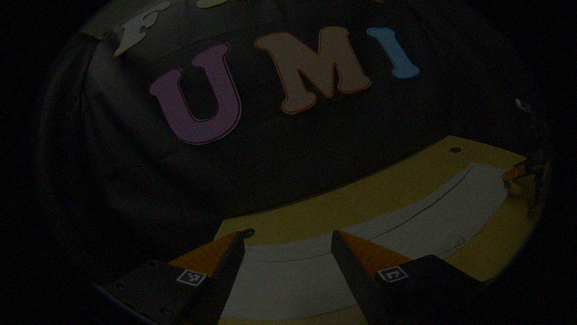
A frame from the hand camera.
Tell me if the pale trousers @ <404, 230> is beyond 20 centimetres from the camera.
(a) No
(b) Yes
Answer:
b
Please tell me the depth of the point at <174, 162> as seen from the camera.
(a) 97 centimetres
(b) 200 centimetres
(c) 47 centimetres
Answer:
c
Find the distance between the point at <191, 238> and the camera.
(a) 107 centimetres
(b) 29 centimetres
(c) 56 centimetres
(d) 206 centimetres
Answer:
c
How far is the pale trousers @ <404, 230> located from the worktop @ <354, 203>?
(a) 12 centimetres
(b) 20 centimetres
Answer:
b
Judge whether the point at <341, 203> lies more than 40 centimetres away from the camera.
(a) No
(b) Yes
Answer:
b
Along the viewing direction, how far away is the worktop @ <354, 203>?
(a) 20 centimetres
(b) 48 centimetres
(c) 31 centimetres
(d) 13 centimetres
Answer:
b
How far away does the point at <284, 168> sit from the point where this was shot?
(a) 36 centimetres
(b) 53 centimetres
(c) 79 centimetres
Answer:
b
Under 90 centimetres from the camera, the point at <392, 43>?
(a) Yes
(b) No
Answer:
a
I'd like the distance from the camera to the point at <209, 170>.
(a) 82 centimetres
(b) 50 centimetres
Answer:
b
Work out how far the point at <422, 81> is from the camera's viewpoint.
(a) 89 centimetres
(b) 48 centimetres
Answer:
b
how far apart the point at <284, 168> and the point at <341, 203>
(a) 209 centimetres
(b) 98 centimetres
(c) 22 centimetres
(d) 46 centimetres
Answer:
c
